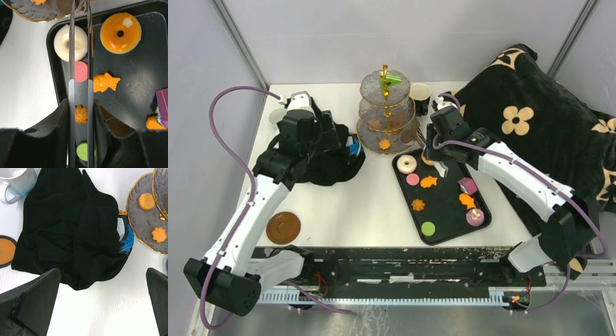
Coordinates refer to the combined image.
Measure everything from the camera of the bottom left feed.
Operator: Let me know the depth of the crumpled black cloth at (66, 227). Measure in m. Digits only.
Robot: 0.346
Operator: Tell me the sideways offset of the crumpled black cloth at (66, 227) relative to the end effector. Measure in m.
Robot: left 0.085
